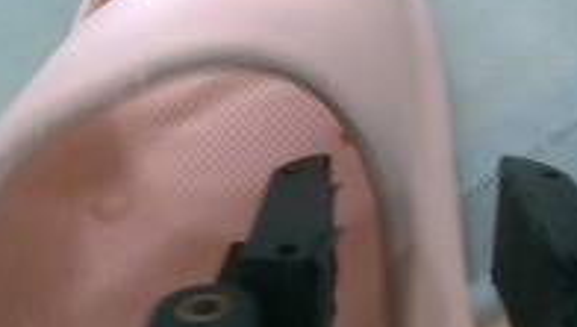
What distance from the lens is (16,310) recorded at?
0.460ft

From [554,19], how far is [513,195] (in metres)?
0.109

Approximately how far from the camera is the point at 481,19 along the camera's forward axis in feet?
0.629

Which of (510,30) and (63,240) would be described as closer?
(63,240)

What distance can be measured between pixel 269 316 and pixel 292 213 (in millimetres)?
18

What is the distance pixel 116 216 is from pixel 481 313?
97mm

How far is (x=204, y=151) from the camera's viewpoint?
18.2 centimetres

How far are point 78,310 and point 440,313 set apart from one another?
0.298ft

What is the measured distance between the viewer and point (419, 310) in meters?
0.116

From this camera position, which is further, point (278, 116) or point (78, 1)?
point (78, 1)

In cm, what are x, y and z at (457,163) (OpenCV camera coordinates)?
(4.6, 0.0, 17.0)

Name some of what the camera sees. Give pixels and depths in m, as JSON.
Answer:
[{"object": "sandal", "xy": [192, 175], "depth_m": 0.180}]

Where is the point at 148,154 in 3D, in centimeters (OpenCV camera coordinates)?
(-3.7, -0.2, 18.0)

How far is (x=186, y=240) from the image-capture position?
0.174m

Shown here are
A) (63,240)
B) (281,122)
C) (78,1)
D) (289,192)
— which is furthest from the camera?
(78,1)

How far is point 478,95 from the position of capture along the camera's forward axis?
0.179 metres

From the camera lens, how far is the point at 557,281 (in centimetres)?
7.7

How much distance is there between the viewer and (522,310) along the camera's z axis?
93 millimetres
